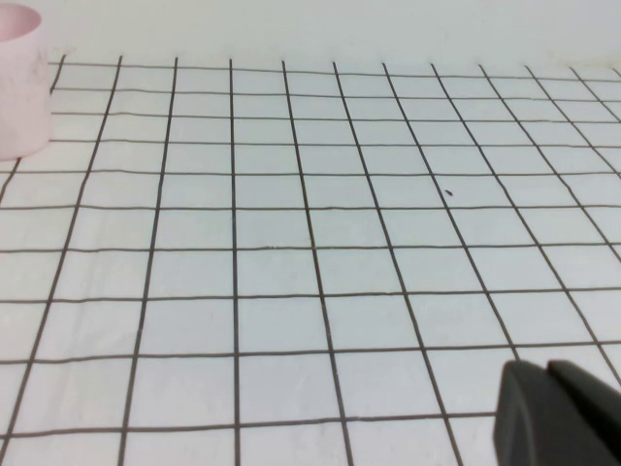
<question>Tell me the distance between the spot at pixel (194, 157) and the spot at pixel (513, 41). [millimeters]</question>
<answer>350 mm</answer>
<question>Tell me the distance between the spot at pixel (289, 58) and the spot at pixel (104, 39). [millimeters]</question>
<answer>172 mm</answer>
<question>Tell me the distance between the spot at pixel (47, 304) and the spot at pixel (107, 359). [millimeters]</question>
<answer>55 mm</answer>
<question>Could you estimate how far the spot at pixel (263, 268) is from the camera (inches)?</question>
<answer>14.7 in</answer>
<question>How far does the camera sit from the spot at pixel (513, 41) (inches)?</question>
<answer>23.2 in</answer>
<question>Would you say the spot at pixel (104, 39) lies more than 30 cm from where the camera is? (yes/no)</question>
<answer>yes</answer>
